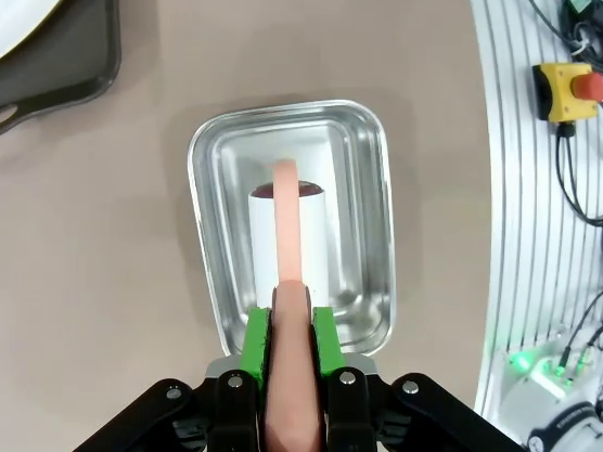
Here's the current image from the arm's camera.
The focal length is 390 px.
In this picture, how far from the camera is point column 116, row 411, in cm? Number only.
32.9
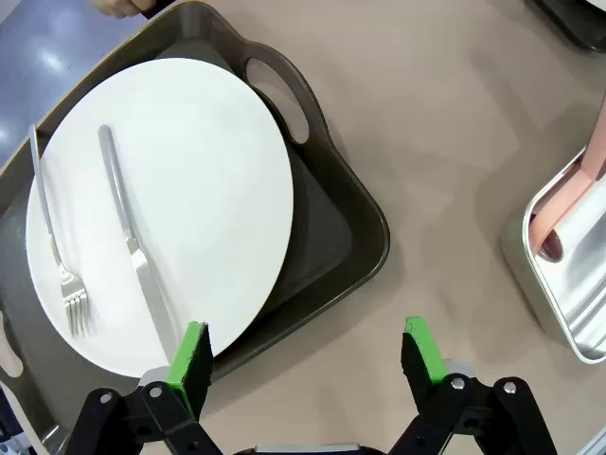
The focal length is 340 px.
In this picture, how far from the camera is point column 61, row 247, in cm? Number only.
25.3
